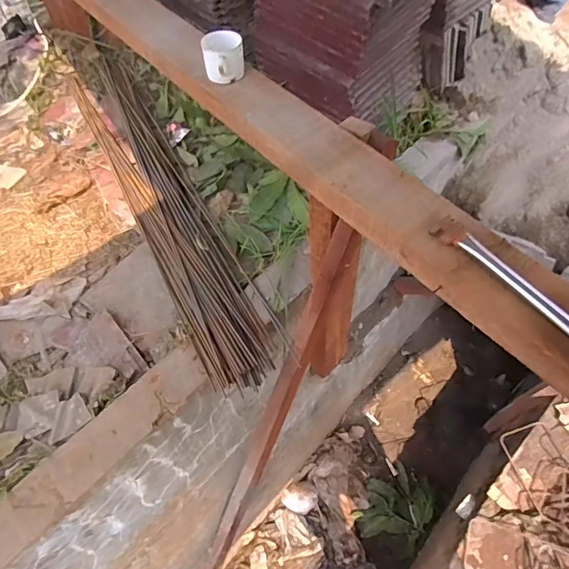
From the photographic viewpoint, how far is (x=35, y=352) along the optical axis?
3.679 feet

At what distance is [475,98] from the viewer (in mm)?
1469

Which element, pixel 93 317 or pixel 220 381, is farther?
pixel 93 317

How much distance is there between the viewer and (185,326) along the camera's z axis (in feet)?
3.554

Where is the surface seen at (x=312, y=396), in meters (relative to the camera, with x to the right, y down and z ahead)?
(0.093, 0.368, 1.502)

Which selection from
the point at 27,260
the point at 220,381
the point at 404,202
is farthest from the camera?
the point at 27,260

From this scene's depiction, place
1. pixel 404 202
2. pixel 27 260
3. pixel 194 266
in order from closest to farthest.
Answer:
1. pixel 404 202
2. pixel 194 266
3. pixel 27 260

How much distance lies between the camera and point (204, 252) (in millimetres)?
1182

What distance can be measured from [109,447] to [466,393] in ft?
5.019

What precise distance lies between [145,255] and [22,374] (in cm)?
43.0

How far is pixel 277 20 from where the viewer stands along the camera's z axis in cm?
127.1

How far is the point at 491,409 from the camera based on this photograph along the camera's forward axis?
6.226ft

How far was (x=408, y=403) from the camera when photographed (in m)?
1.950

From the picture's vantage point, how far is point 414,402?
195.1 cm

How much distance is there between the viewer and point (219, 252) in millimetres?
1201

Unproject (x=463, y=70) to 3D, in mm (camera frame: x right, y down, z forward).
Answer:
(580, -695, 1480)

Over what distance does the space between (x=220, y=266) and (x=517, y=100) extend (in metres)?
1.067

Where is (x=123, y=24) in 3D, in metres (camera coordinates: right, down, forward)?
(-0.391, -0.631, 1.106)

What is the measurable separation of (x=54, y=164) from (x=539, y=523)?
1749 mm

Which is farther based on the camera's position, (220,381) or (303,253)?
(303,253)

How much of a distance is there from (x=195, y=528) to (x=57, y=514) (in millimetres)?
550

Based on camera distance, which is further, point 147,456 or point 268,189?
point 268,189

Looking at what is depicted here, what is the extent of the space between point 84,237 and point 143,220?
0.692ft
